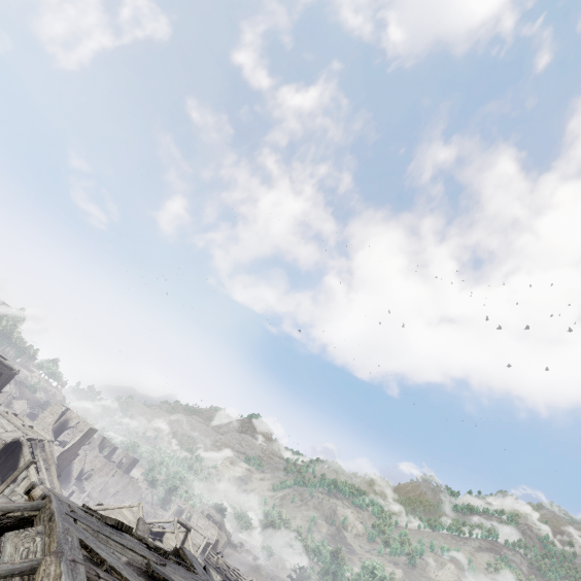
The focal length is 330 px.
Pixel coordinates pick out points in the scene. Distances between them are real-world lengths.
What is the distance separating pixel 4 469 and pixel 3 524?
31.3 meters

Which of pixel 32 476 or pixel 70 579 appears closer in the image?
pixel 70 579

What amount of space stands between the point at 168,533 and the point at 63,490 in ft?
113

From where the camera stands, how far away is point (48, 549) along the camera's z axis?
4.85 metres

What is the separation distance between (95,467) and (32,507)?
89.3 metres

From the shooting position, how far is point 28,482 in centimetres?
2776

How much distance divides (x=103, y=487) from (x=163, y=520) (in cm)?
4906

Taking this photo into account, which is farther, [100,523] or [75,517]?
[100,523]

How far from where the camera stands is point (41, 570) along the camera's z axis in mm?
4290

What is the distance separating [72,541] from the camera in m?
5.17

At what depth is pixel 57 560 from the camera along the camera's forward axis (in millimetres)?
4436

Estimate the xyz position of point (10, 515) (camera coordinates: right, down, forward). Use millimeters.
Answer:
(-5321, 4310, 5999)

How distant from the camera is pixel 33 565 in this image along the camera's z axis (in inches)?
174

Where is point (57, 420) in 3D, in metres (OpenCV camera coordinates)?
(-33.71, 19.07, 46.32)

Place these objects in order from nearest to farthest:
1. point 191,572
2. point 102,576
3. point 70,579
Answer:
point 70,579 < point 102,576 < point 191,572

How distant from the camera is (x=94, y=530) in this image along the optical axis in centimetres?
626

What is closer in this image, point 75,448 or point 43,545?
point 43,545

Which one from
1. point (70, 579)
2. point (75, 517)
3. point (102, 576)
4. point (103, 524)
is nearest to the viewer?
point (70, 579)

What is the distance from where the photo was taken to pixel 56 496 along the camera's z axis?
23.8 ft

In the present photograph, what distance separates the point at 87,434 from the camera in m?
48.6

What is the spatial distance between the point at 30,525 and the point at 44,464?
34.1 metres

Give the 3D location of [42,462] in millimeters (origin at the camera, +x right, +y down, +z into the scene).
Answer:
(-23834, 16651, 30628)

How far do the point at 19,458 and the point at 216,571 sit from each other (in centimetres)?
3936
